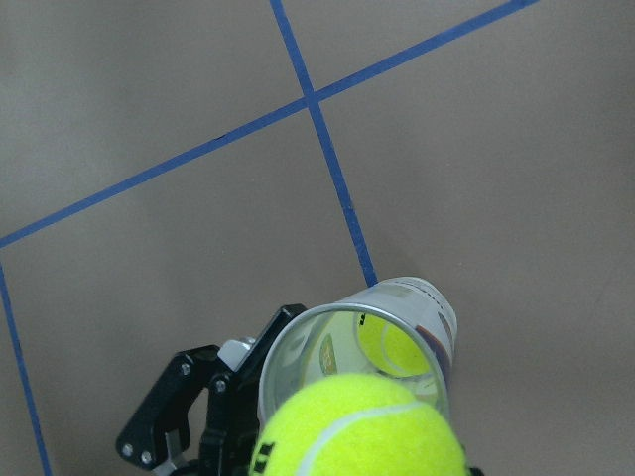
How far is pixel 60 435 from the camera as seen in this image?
0.48m

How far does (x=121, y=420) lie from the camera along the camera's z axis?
1.513ft

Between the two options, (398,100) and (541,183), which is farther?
(398,100)

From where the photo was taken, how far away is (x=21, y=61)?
50.6 cm

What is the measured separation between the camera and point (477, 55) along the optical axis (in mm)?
366

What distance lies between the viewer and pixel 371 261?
388mm

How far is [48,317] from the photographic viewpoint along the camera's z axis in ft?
1.61

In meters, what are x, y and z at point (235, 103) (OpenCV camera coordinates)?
(-0.077, -0.124, 0.428)

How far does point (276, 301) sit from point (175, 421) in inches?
7.98

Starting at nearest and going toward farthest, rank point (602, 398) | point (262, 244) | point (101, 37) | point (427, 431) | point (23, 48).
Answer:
point (427, 431) → point (602, 398) → point (262, 244) → point (101, 37) → point (23, 48)

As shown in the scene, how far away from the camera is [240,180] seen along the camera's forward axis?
426mm

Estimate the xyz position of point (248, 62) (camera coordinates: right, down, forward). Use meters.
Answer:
(-0.064, -0.161, 0.425)

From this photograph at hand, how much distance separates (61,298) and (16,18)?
0.32 metres

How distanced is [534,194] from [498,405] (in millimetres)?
166

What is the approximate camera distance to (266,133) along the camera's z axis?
0.42 meters

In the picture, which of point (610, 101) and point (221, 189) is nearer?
point (610, 101)

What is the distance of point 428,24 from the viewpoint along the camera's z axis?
37.8 cm

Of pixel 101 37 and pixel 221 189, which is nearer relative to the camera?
pixel 221 189

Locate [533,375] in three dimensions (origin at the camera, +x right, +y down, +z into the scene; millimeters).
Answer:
(165, 107, 350)

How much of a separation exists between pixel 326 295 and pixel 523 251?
0.533 ft

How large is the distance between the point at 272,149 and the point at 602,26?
277mm

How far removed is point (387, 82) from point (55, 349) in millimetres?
433

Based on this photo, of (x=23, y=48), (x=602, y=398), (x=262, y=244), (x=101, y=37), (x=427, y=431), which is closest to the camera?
(x=427, y=431)
